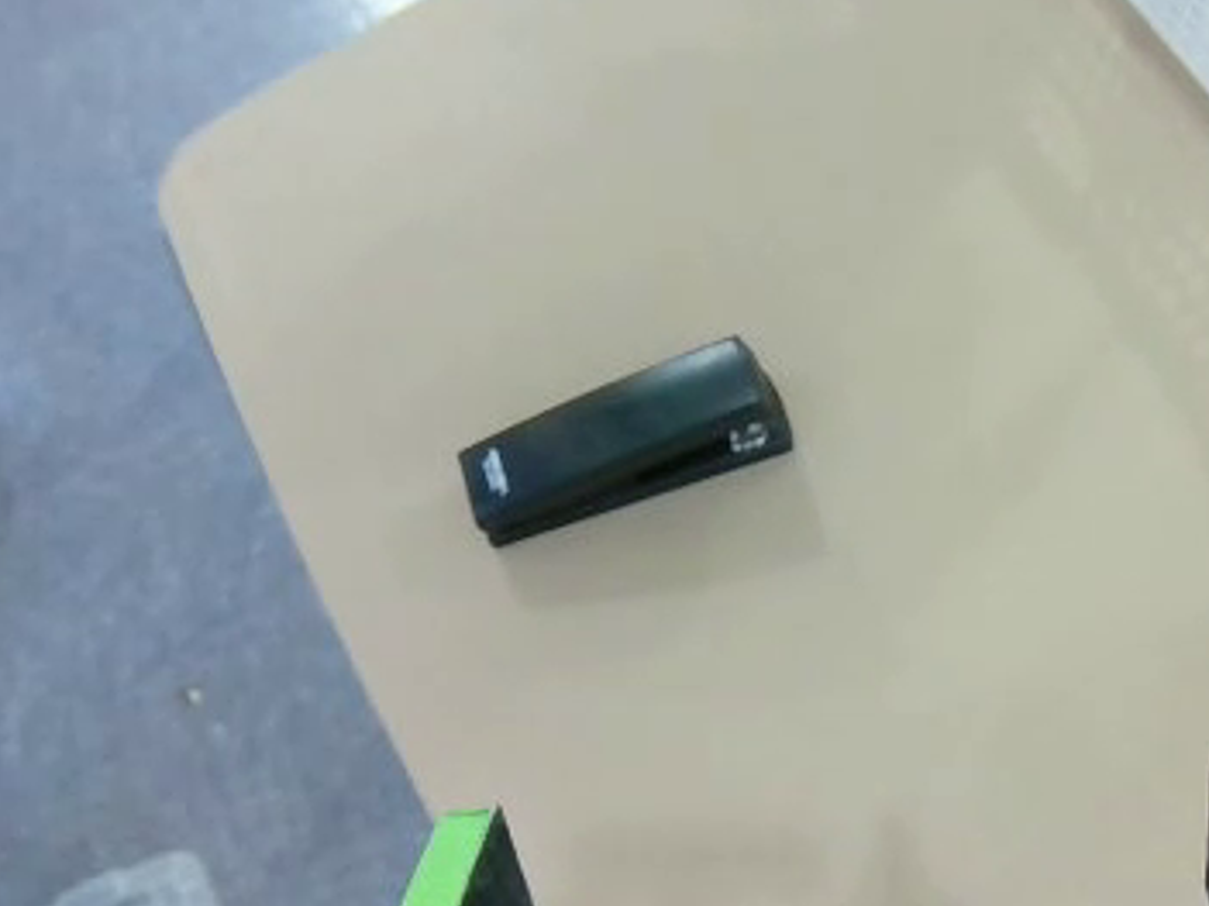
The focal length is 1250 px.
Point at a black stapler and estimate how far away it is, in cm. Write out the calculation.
Location: (700, 418)
Edge pixels: (469, 491), (776, 389)
Apparent span = sqrt((776 - 469)**2 + (491 - 389)**2) = 324 px
Physical span ~ 11.5 cm
Depth = focal length * physical span / apparent span = 1250 * 11.5 / 324 = 44.4 cm
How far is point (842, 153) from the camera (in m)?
0.510
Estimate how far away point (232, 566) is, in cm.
141.9
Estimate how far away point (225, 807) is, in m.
1.330
